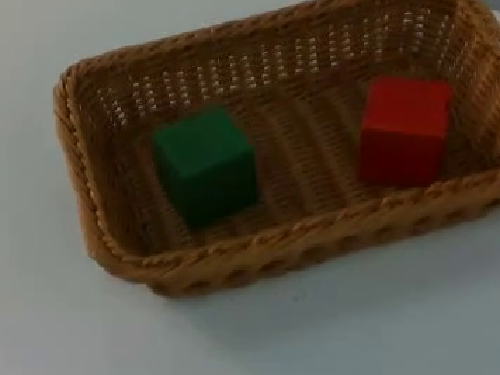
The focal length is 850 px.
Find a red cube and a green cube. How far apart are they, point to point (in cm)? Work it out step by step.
Red cube: at (406, 114), depth: about 52.2 cm
Green cube: at (204, 152), depth: about 51.4 cm
Gap in the image plane: about 12.5 cm
Depth gap = 52.2 - 51.4 = 0.8 cm
Total distance = sqrt(gap in the image plane^2 + depth gap^2) = sqrt(12.5^2 + 0.8^2) = 12.5 cm
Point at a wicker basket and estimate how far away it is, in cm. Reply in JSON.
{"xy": [291, 70], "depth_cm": 60.6}
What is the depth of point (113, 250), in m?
0.47
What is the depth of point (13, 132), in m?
0.63
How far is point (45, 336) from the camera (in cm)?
52.0
